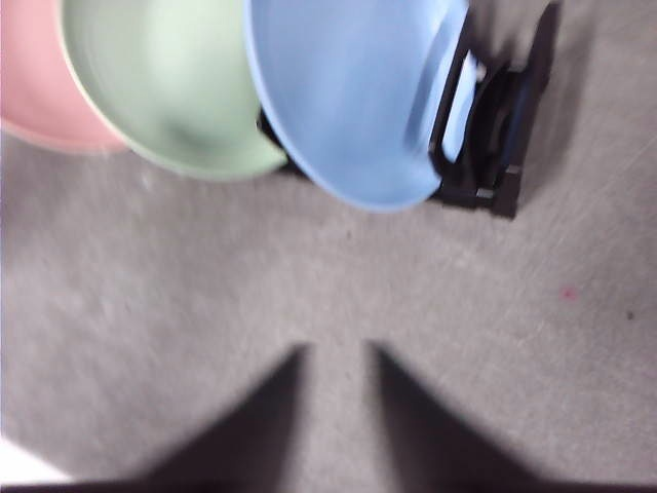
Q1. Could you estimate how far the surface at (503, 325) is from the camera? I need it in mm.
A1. Depth: 310 millimetres.

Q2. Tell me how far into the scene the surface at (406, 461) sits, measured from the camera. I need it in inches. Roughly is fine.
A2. I'd estimate 3 inches.

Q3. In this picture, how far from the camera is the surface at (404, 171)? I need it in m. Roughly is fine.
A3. The camera is 0.33 metres from the surface at (404, 171).

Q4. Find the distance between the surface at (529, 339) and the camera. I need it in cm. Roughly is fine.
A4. It's 30 centimetres away.

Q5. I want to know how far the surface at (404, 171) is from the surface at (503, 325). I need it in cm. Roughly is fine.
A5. The distance is about 12 centimetres.

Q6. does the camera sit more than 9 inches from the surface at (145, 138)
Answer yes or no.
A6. Yes

